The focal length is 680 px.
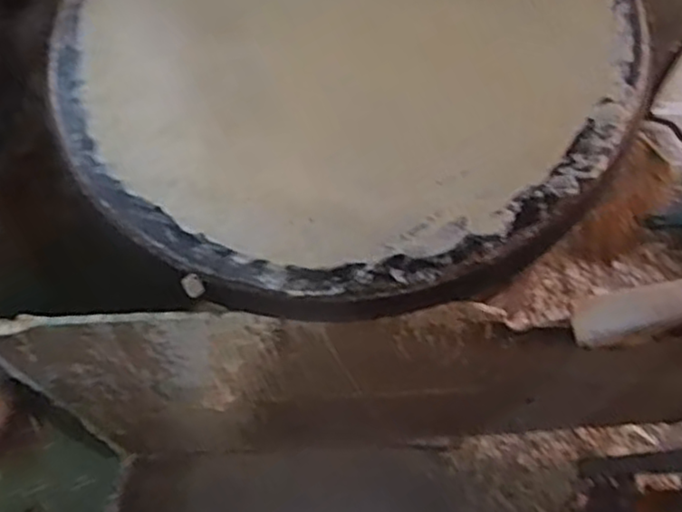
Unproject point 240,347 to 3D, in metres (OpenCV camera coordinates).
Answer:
(-0.112, 0.101, 0.779)

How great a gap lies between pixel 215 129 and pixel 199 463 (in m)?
0.818

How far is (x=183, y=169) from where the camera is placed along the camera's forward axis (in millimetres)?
659

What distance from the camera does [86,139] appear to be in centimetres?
68.4

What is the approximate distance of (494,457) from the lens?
48.57 inches

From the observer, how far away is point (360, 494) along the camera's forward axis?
1.261 m

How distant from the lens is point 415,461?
1.236m

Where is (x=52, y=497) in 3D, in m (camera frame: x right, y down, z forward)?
(-0.426, 0.354, 1.056)

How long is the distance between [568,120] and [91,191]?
47.0cm

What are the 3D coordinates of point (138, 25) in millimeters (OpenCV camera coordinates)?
(-216, -247, 720)

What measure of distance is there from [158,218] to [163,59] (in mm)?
177

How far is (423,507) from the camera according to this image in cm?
122.8

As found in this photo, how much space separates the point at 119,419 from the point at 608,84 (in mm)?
792

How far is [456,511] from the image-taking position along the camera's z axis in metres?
1.213

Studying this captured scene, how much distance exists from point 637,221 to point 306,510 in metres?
0.835

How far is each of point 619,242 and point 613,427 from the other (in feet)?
1.176

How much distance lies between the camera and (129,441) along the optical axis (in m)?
1.108

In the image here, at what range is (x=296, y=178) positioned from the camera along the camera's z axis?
0.638m
